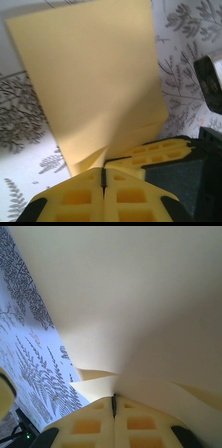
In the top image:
How far above or below the gripper's pointing line is the paper at (89, 83) in the wrist camera image (centimetres)?
=> up by 3.6 cm
how much to nudge the hand left or right for the paper at (89, 83)
Answer in centimetres.
=> left by 0.9 cm
What's the approach-axis offset to the paper at (89, 83) from the fingertips (centimetres)?
=> 4.5 cm
